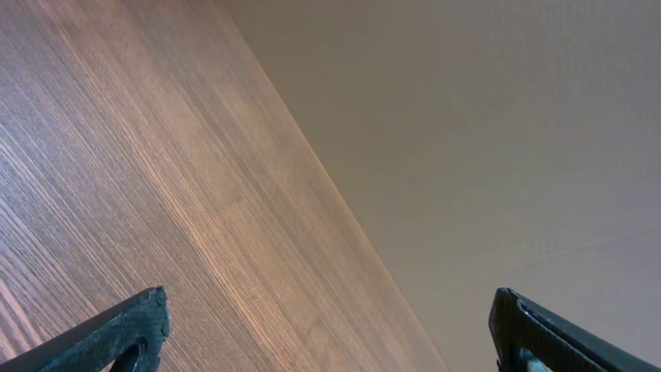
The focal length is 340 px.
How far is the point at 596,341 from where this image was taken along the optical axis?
0.211ft

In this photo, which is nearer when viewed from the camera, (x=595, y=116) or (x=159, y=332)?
(x=159, y=332)

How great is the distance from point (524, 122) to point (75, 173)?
0.585 meters

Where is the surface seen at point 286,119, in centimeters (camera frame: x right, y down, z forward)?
(-8.2, -12.3, 60.9)

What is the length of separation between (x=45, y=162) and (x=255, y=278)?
7.72 inches

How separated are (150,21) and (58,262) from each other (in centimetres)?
32.1

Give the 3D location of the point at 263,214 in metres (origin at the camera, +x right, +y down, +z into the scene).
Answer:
(-0.082, 0.033, 0.406)

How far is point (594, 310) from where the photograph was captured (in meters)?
0.584

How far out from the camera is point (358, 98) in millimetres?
600

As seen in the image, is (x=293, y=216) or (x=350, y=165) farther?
(x=350, y=165)

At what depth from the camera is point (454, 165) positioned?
0.585 meters

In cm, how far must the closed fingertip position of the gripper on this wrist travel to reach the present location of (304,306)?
30.7

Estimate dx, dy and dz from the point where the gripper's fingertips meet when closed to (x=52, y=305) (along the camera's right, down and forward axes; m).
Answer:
(-0.156, 0.033, 0.091)

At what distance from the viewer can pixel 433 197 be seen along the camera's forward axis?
23.99 inches

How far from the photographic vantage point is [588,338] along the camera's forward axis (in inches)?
2.58

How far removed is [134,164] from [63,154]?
0.173ft

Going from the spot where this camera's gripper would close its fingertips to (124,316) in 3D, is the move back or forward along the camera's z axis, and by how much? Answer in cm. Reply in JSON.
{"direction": "back", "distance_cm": 1.9}

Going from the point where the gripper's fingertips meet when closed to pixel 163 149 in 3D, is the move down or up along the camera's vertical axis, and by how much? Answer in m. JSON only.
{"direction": "up", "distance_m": 0.070}

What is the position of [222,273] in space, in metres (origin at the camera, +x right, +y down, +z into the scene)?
(-0.099, 0.078, 0.304)

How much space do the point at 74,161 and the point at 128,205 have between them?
0.046 metres

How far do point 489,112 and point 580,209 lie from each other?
0.221 m

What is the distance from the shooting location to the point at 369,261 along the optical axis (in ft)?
2.011

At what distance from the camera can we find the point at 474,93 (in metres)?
0.547

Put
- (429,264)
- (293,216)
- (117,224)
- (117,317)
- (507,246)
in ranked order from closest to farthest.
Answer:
1. (117,317)
2. (117,224)
3. (293,216)
4. (507,246)
5. (429,264)

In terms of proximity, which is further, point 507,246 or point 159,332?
point 507,246

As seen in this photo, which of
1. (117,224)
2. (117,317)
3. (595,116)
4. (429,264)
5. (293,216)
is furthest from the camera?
(429,264)

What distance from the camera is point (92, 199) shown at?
9.26 inches
